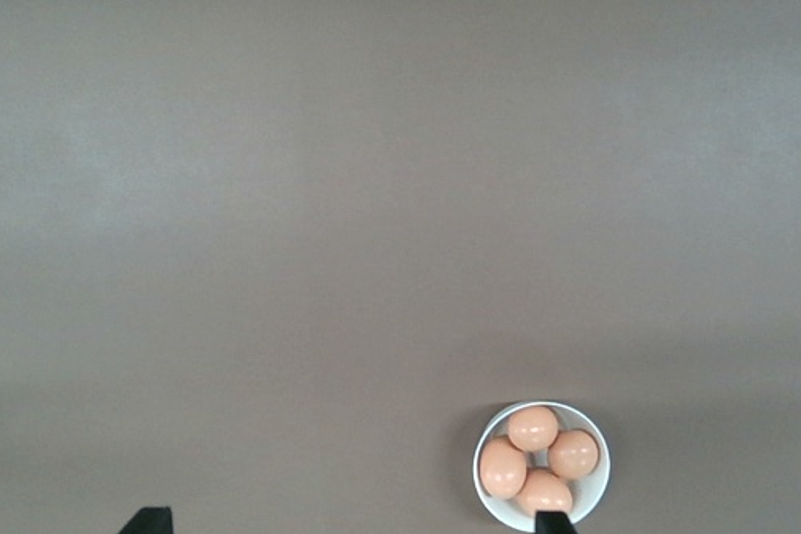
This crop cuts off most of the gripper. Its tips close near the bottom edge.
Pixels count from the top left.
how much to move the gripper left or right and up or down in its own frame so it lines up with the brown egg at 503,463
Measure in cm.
10.3 centimeters to the right, 12.2 centimeters down
